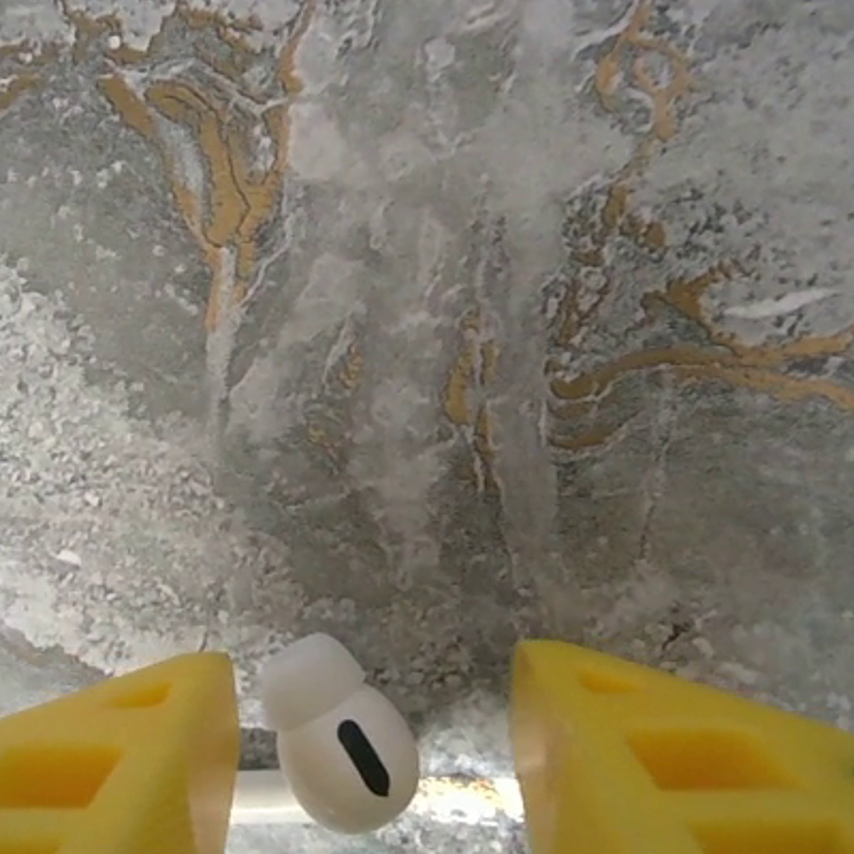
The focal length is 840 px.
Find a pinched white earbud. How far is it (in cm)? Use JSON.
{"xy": [344, 741], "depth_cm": 9.1}
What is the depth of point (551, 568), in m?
0.098
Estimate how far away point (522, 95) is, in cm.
9.3
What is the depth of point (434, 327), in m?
0.098
